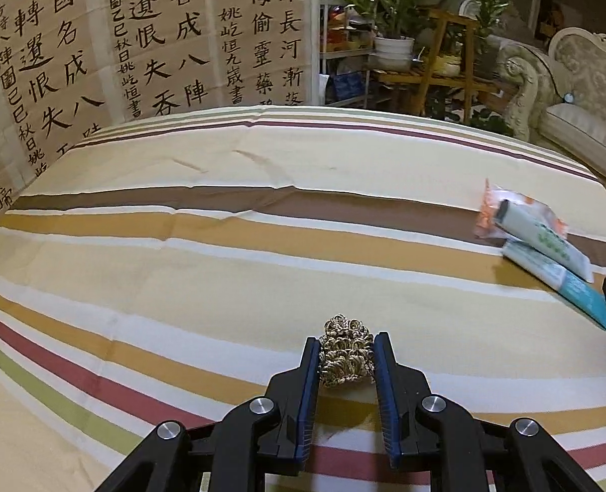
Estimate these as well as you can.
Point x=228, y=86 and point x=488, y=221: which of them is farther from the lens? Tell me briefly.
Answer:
Point x=228, y=86 is the farther one.
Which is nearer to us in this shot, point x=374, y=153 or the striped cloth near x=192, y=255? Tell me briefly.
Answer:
I'd say the striped cloth near x=192, y=255.
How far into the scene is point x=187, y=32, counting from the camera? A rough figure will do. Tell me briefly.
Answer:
623 mm or so.
